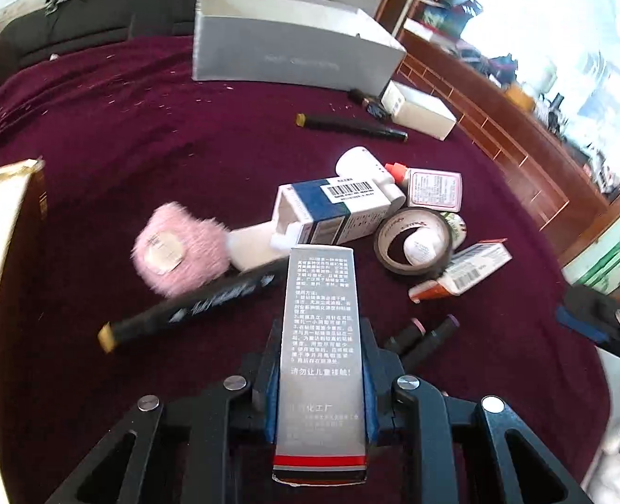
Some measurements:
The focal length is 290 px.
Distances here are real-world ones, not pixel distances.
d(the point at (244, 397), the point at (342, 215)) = 134 millimeters
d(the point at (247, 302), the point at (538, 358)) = 278 millimeters
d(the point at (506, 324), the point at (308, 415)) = 229 millimeters
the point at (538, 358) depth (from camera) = 204 millimeters
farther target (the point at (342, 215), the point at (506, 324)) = the point at (506, 324)
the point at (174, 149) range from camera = 223 millimeters
